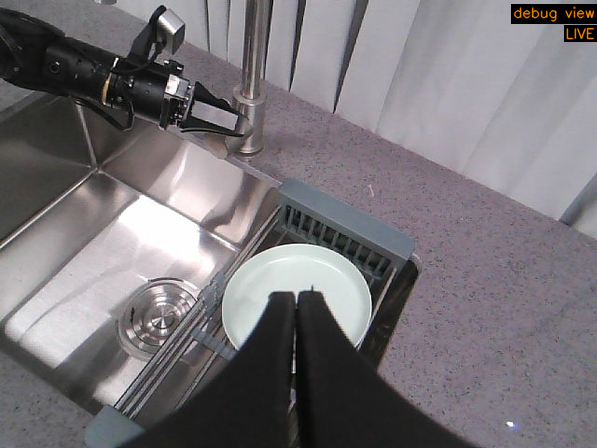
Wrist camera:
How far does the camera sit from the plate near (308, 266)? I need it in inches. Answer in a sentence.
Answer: The photo places the plate near (308, 266) at a depth of 23.9 in.
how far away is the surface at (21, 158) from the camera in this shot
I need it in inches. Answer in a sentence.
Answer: The range from the camera to the surface at (21, 158) is 26.6 in.
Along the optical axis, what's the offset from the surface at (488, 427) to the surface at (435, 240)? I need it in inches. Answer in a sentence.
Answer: The offset in depth of the surface at (435, 240) relative to the surface at (488, 427) is 5.6 in.
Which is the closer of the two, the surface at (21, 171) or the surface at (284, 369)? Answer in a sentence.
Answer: Of the surface at (21, 171) and the surface at (284, 369), the camera is closer to the surface at (284, 369).
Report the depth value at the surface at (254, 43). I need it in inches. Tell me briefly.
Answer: The surface at (254, 43) sits 20.9 in from the camera.
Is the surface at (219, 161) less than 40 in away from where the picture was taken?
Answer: yes
